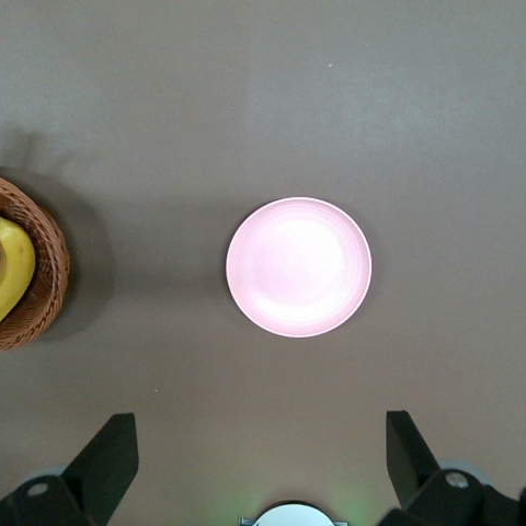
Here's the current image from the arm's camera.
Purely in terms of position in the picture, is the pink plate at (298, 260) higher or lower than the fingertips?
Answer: The pink plate at (298, 260) is higher in the picture.
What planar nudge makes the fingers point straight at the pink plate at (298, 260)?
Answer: Jog 27mm right and 17mm up.
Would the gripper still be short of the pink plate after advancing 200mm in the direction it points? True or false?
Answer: true
